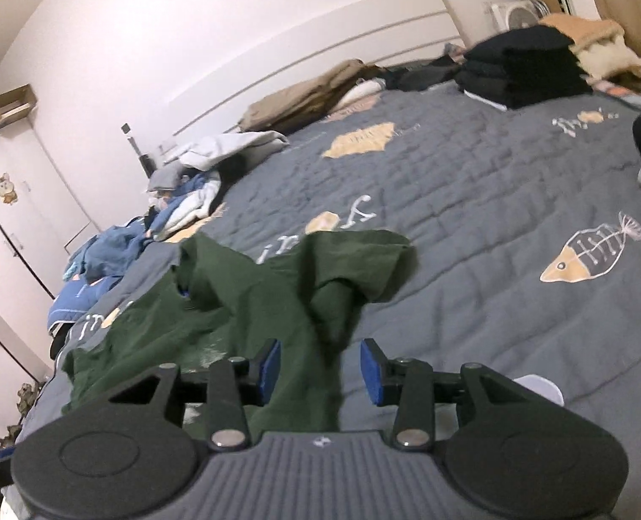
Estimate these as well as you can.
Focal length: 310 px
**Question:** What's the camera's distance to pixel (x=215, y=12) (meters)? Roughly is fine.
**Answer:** 1.24 m from the camera.

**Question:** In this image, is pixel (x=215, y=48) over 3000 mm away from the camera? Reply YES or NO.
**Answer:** NO

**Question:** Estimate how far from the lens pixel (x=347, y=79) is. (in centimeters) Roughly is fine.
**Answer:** Somewhere near 124 cm.

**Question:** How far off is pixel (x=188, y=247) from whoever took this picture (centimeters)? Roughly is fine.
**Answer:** It's roughly 44 cm from the lens.

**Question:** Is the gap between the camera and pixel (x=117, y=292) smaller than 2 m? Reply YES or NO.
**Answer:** YES

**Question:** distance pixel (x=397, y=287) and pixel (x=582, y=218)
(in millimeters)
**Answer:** Roughly 219 mm in a straight line.

